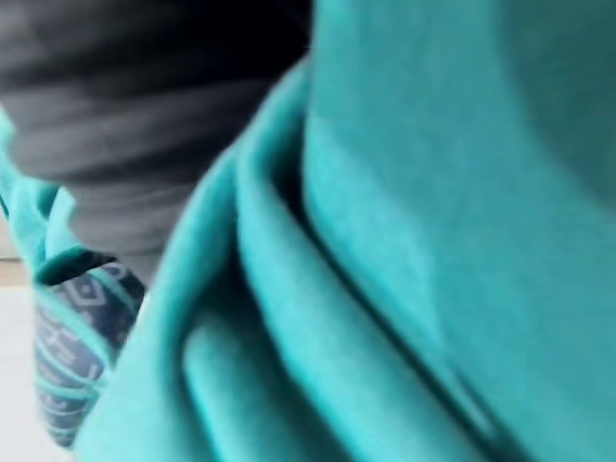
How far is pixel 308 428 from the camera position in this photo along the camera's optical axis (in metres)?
0.070

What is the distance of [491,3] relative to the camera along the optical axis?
0.255ft

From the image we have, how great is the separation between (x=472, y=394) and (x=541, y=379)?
0.016 m

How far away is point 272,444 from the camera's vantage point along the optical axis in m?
0.067

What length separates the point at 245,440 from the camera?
0.222 ft

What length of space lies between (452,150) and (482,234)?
0.075 feet

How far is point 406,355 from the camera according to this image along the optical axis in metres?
0.077

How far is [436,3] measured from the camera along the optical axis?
7.8 cm

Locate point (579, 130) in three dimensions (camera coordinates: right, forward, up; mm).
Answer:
(67, 81, 25)

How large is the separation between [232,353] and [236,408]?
0.47 inches

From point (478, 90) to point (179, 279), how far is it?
0.088 metres

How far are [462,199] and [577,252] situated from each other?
2.9cm

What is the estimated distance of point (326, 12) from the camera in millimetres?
78

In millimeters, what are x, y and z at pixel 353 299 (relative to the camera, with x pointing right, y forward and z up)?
(11, 80, -17)

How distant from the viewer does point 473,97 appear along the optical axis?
3.27 inches

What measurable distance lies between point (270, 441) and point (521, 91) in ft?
0.331

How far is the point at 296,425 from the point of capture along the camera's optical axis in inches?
2.76

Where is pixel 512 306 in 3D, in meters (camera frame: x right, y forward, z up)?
(0.050, 0.078, -0.018)
